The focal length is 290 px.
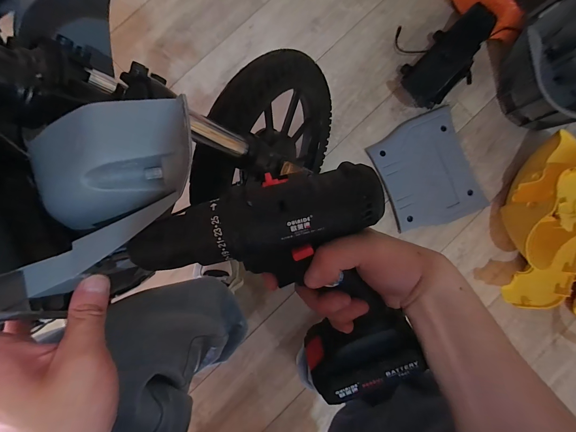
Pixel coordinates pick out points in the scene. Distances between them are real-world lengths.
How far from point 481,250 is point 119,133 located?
2.911 feet

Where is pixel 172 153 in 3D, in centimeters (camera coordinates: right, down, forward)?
(-8.1, -4.4, 20.2)

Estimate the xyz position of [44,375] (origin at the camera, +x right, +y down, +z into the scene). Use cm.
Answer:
(-14.0, 9.2, 16.6)

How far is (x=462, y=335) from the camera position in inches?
8.57

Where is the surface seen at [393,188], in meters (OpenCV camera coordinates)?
(0.272, -0.072, 0.746)

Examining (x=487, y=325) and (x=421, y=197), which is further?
(x=421, y=197)

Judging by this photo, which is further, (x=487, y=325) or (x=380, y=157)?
(x=380, y=157)

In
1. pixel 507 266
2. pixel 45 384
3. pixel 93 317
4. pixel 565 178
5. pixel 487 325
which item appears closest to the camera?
pixel 45 384

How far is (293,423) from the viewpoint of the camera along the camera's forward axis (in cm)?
75.9

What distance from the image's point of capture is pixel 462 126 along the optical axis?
77.0cm

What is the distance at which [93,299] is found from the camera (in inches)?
7.77

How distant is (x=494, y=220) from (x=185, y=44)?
3.103ft

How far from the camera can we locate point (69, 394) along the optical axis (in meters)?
0.162

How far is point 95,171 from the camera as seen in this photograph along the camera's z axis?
0.190 meters

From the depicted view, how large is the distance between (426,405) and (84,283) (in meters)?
0.323

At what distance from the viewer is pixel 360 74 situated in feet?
2.504

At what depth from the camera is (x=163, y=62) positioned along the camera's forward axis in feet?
2.377

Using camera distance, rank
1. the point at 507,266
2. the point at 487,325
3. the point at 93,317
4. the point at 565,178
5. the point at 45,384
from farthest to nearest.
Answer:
1. the point at 507,266
2. the point at 565,178
3. the point at 487,325
4. the point at 93,317
5. the point at 45,384

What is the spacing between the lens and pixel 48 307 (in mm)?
206

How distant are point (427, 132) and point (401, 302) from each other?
628 millimetres

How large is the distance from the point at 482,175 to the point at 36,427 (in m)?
0.956

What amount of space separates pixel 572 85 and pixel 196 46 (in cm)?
97.3

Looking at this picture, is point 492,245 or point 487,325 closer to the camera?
point 487,325
